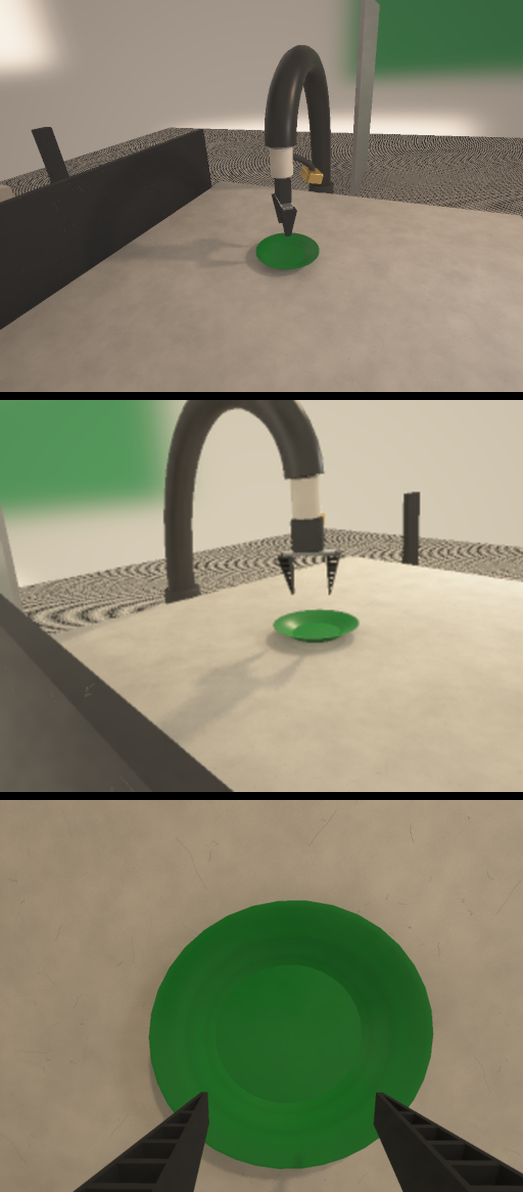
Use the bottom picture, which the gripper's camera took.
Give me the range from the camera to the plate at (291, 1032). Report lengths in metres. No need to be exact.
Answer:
It's 0.19 m away.
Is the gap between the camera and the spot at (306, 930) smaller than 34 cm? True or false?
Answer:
True.
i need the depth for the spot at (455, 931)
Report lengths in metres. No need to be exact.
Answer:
The depth is 0.18 m.
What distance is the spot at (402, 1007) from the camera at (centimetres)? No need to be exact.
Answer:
Somewhere near 18 cm.
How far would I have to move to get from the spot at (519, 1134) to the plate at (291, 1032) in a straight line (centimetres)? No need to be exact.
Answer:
About 17 cm, straight-line.
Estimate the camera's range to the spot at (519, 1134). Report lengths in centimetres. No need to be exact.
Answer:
Approximately 21 cm.
